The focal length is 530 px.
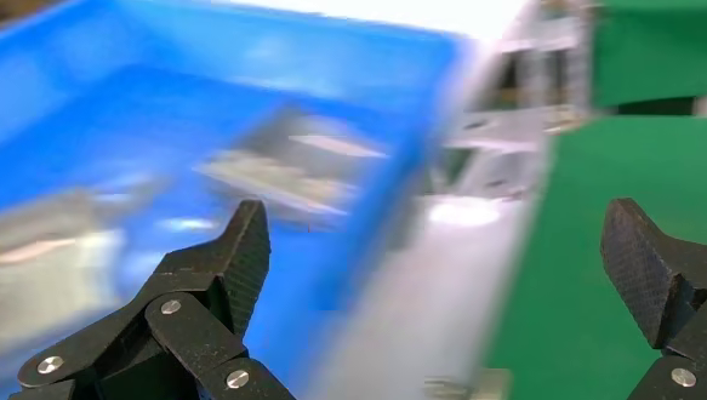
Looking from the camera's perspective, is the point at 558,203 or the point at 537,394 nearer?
the point at 537,394

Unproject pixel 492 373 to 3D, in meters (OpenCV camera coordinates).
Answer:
(0.141, 0.175, 0.525)

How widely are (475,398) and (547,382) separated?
0.07m

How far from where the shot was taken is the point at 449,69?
40.3cm

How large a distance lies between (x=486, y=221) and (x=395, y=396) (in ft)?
1.10

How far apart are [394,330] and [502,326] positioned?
19.9cm

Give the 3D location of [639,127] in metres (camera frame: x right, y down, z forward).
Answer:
(0.443, -0.112, 0.778)

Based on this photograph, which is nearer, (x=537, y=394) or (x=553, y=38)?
(x=537, y=394)

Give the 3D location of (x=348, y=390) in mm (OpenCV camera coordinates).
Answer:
(-5, 240, 673)

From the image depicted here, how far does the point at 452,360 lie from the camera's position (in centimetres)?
66.4

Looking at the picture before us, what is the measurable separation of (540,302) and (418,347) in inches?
7.43

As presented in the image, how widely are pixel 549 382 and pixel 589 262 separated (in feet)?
0.55

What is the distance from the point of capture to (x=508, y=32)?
583 mm

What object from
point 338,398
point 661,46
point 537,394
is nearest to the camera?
point 537,394

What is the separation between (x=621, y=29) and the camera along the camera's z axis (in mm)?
1728

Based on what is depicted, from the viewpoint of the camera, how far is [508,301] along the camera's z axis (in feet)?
1.94

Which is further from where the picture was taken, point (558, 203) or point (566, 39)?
point (566, 39)

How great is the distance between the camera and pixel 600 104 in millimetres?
1916

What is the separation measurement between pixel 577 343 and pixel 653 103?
1699 mm

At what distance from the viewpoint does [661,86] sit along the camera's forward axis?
1.83 metres

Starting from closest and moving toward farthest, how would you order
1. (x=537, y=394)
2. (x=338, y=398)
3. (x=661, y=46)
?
1. (x=537, y=394)
2. (x=338, y=398)
3. (x=661, y=46)

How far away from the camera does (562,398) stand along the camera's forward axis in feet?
1.60

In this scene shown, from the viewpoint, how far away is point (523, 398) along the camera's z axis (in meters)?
0.50
